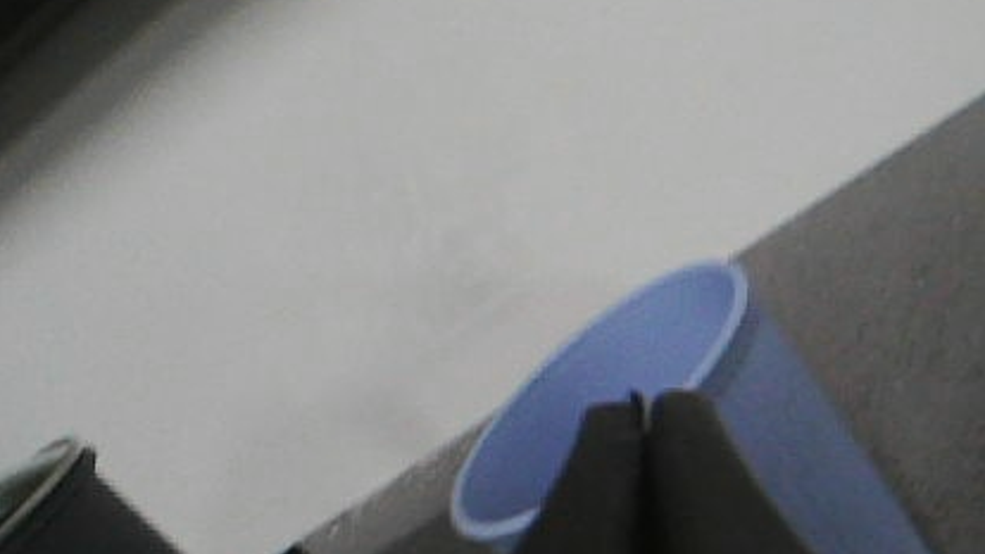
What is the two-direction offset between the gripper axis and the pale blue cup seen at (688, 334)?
right by 1.0 centimeters and down by 6.7 centimeters
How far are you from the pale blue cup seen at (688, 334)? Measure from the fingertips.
about 16.8 centimeters
